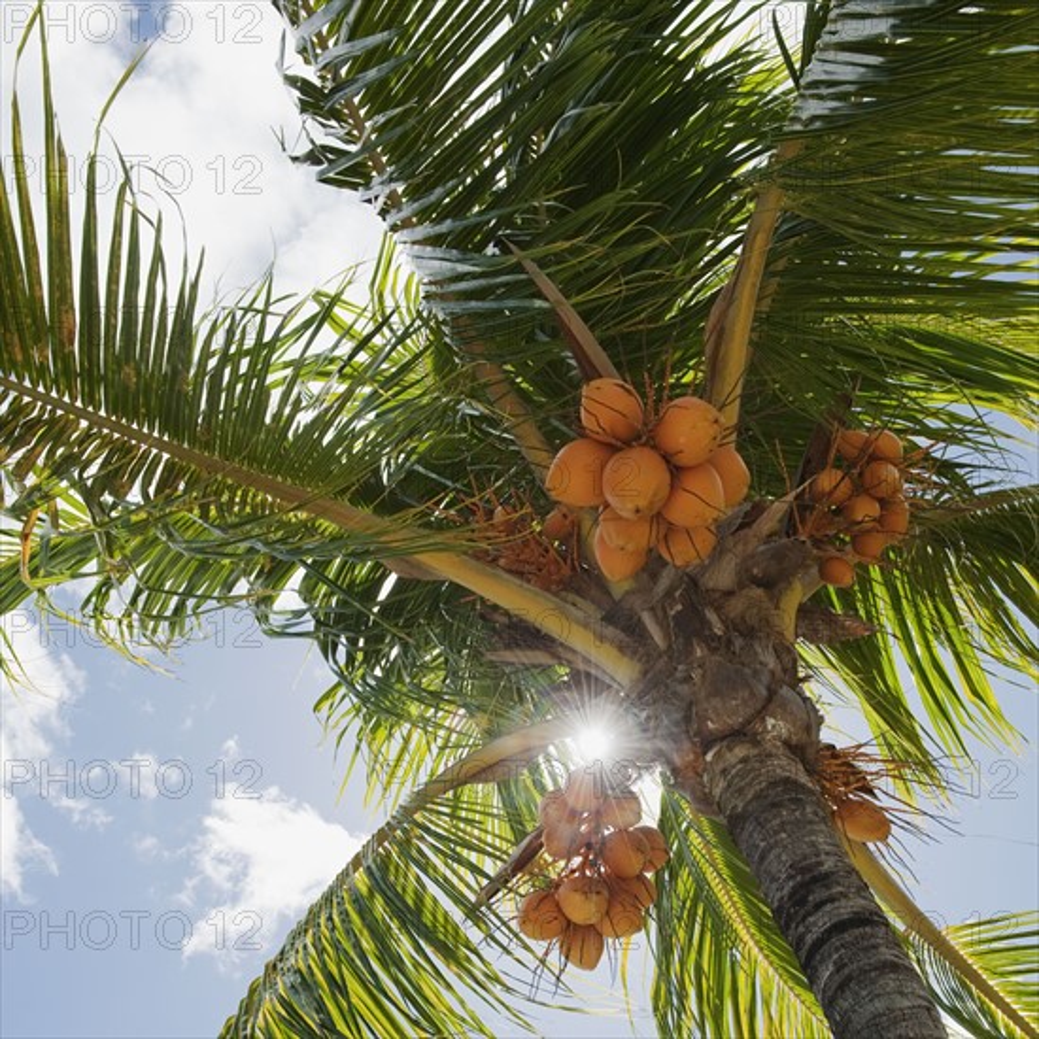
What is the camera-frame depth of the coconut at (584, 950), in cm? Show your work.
Edges: (582, 926), (582, 970)
True span parallel to the image plane: about 11.7 cm
Apparent span = 970 - 926 = 44 px
Focal length: about 1190 px
Depth = focal length * true span / apparent span = 1190 * 11.7 / 44 = 316.4 cm
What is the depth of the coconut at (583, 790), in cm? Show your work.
Edges: (583, 767), (583, 813)
True span parallel to the image plane: about 11.6 cm
Apparent span = 813 - 767 = 46 px
Depth = focal length * true span / apparent span = 1190 * 11.6 / 46 = 300.1 cm
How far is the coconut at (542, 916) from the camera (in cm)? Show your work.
Edges: (545, 889), (544, 942)
True span parallel to the image plane: about 13.7 cm
Apparent span = sqrt((545 - 544)^2 + (942 - 889)^2) = 53 px
Depth = focal length * true span / apparent span = 1190 * 13.7 / 53 = 307.6 cm
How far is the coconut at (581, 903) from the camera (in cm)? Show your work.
Edges: (555, 898), (608, 898)
True span parallel to the image plane: about 13.7 cm
Apparent span = 608 - 555 = 53 px
Depth = focal length * true span / apparent span = 1190 * 13.7 / 53 = 307.6 cm
